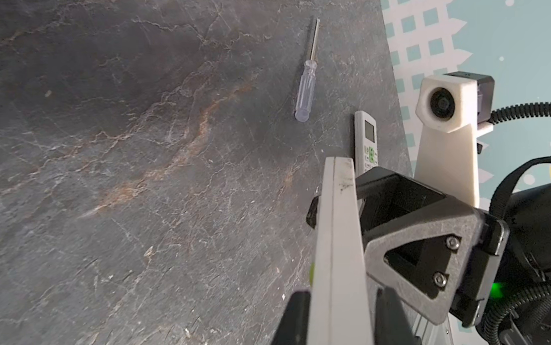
1. What's the distance to the spot at pixel x=459, y=205 from the camera position (mm)? Roughly is fine. Just the number.
185
2. What distance separates the spot at pixel x=115, y=212 from the camera (mm)? Roughly is fine. Just the number.
228
3. Say which is nearer to the lens: the spot at pixel x=133, y=128 or the spot at pixel x=229, y=288.
spot at pixel x=133, y=128
4. Is it the case that the spot at pixel x=481, y=276 lies farther from the camera than the spot at pixel x=83, y=136?
No.
5. How much distance separates the camera from the spot at pixel x=144, y=187 (mm)? Roughly is fine. Just the number.
242
6. The spot at pixel x=481, y=276 is how far from the spot at pixel x=133, y=128 (mm)? Roughly is fine. Just the number.
232
